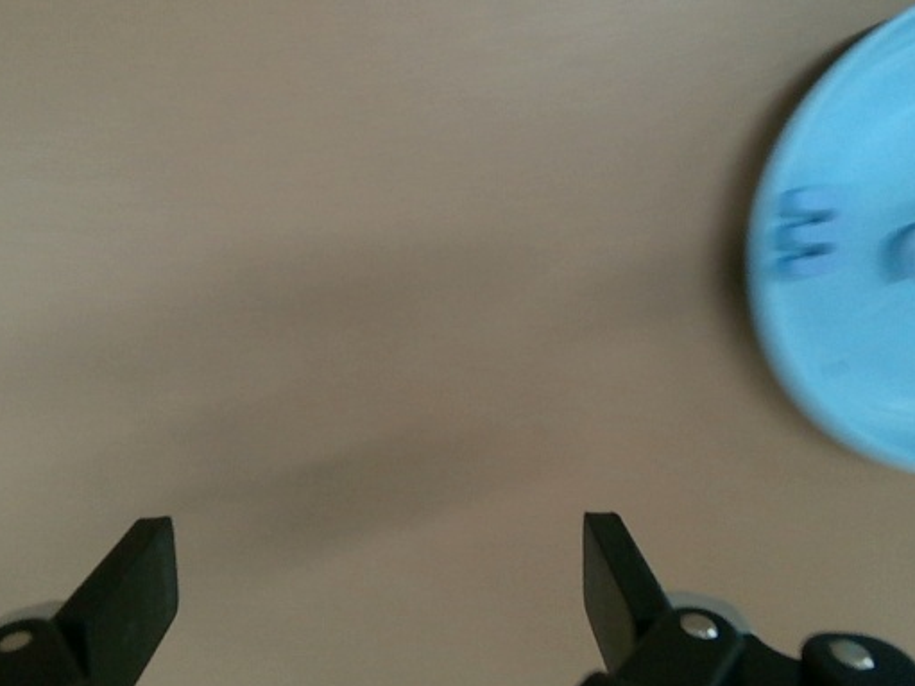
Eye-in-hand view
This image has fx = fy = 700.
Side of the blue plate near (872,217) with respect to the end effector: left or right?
Right, judging by the image.

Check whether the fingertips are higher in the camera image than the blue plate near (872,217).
No.

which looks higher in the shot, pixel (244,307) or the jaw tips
In the shot, pixel (244,307) appears higher than the jaw tips.

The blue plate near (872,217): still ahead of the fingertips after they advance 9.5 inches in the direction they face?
no

